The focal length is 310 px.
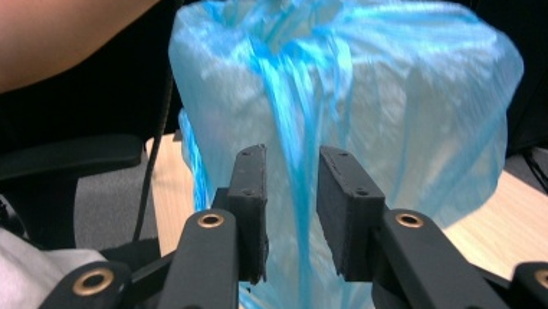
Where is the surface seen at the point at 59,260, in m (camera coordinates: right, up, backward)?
(-0.295, -0.147, -0.421)

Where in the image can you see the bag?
[393, 86]

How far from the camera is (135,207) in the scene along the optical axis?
1.34 metres

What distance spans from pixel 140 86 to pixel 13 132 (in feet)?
1.66

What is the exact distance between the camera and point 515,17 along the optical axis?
4.456 feet

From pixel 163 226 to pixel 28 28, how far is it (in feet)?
0.94

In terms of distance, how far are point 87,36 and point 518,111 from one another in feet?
6.02

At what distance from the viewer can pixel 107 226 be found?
4.108ft

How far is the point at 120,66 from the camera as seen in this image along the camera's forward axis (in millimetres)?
1170

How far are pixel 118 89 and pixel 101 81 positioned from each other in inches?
2.68

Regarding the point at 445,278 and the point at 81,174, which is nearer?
the point at 445,278

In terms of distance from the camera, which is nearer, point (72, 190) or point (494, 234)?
point (494, 234)

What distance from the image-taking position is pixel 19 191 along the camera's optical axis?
0.46 m

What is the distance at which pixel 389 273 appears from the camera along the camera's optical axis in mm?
71

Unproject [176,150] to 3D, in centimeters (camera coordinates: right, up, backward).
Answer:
(-19.1, 0.9, -60.4)

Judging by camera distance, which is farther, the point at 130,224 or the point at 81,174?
the point at 130,224

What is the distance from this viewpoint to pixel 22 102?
3.669 ft

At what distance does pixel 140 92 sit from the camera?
1.26 metres
